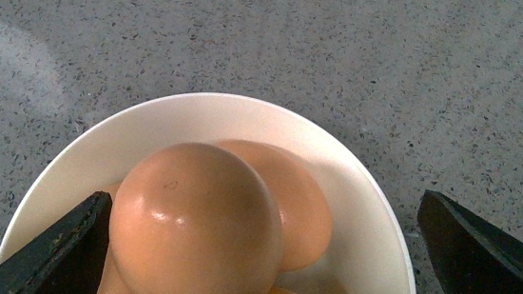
Along the viewing direction, how far away is the white bowl at column 362, row 280? Tell me briefly.
Answer: That's 113 millimetres.
Need the left-right offset of the white bowl at column 362, row 280 wrt the fingertips. Tell me briefly.
Answer: Should be 33 millimetres to the right.
